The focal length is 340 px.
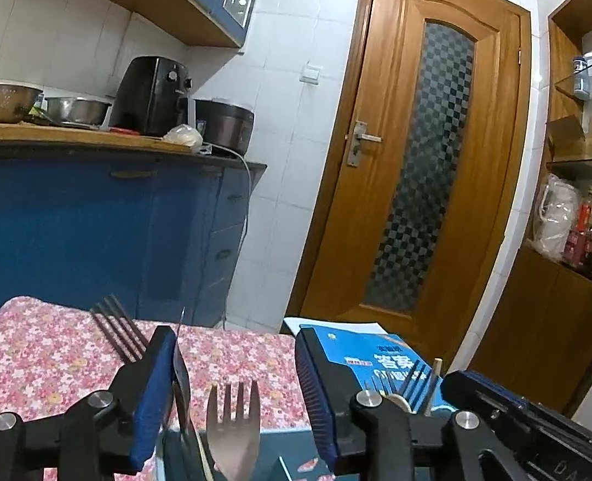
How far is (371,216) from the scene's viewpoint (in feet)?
4.408

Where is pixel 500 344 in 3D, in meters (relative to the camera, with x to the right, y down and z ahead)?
(0.855, 0.405, 1.153)

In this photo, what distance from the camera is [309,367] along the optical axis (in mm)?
97

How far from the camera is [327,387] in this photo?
0.084m

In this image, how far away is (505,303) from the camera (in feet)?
3.955

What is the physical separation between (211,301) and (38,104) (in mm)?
1000

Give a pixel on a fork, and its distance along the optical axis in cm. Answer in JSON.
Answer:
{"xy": [234, 424], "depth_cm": 13.5}

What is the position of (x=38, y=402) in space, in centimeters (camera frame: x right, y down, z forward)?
(-21.0, 13.8, 19.7)

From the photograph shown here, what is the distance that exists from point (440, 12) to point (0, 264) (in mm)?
1709

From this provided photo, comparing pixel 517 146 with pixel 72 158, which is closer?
pixel 72 158

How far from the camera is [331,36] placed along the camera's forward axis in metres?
1.324

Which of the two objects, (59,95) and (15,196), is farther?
(59,95)

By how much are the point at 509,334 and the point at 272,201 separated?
46.03 inches

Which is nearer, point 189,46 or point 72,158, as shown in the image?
point 72,158

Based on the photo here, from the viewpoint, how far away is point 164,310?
965 mm

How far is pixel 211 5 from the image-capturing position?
3.283ft

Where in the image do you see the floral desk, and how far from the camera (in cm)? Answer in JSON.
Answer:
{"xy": [22, 367], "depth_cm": 22.1}

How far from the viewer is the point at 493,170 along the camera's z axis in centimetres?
127.6

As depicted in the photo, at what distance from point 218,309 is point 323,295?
0.477 metres
